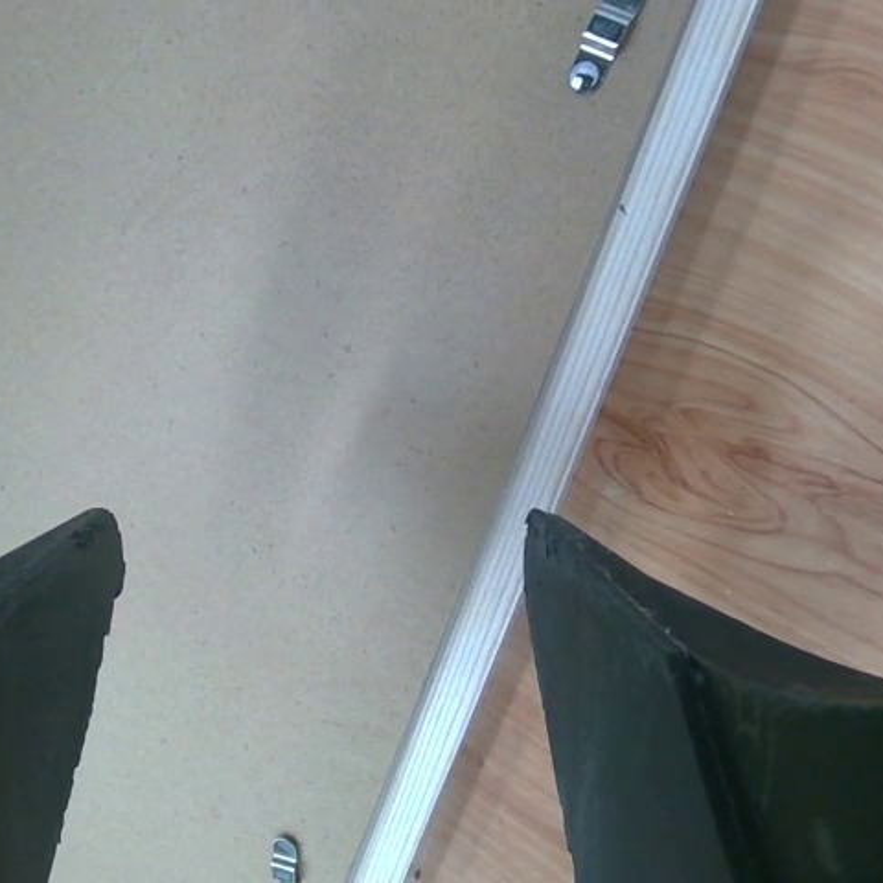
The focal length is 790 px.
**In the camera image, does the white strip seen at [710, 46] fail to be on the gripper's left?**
yes

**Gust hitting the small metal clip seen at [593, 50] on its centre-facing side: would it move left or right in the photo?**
right

